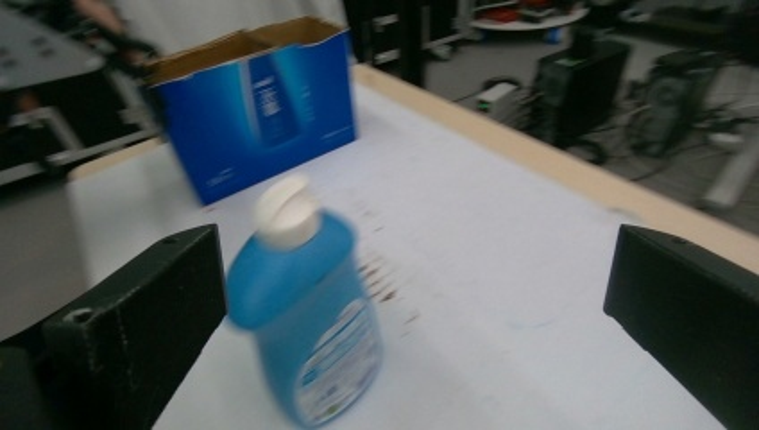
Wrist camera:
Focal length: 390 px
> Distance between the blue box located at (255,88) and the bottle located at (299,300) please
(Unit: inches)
I'd say 13.6 in.
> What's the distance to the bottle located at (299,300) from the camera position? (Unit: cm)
19.8 cm.
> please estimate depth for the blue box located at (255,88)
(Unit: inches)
Depth: 18.2 in.
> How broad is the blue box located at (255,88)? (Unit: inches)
About 9.3 in, judging by the image.
